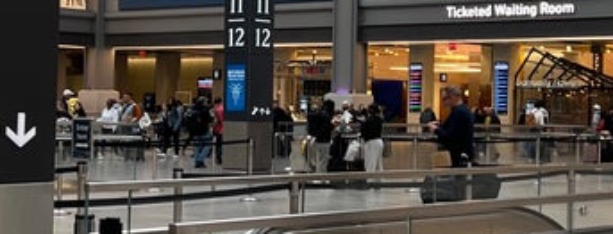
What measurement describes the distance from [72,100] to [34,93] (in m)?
26.9

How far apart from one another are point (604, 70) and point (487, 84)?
329cm

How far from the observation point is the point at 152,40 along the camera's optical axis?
40244 mm

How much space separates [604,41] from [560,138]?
9.70 m

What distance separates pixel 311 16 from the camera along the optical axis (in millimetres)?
35800

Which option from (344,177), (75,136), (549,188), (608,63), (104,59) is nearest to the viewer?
(344,177)

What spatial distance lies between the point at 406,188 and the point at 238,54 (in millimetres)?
12068

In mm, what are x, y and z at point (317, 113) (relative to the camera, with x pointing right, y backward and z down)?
(185, -20649, -63)

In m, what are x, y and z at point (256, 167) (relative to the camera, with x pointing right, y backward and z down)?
(-0.84, -20.07, 0.84)

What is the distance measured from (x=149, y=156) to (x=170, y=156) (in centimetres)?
244

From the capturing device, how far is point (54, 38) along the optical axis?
16.1ft

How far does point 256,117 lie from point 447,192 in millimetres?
11917

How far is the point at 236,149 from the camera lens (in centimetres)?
2035

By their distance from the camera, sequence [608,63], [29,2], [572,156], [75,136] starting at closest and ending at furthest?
[29,2] → [75,136] → [572,156] → [608,63]

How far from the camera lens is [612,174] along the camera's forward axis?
10305mm

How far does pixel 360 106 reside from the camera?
31.5m

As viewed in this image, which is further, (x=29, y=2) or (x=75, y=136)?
(x=75, y=136)

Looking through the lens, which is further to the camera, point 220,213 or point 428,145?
point 428,145

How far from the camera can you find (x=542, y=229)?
673 cm

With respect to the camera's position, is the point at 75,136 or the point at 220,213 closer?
the point at 220,213

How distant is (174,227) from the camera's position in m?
4.53

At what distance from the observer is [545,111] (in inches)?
1197

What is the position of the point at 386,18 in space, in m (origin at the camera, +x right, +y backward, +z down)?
(2.28, -33.75, -2.78)
